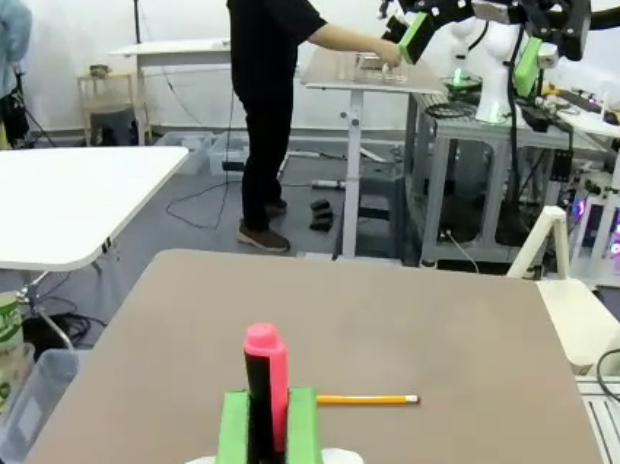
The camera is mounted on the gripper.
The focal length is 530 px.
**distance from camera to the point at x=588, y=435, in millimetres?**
505

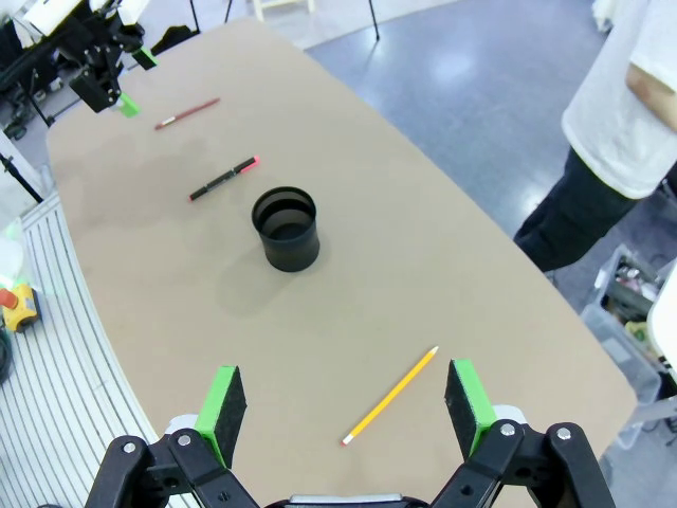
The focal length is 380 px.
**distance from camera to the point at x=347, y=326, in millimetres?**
522

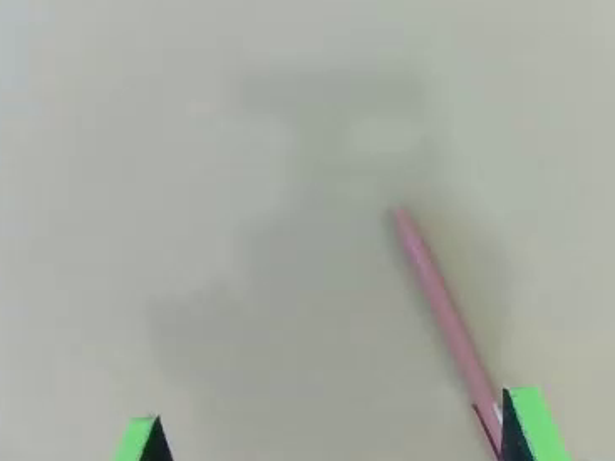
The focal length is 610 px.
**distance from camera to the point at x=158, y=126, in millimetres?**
272

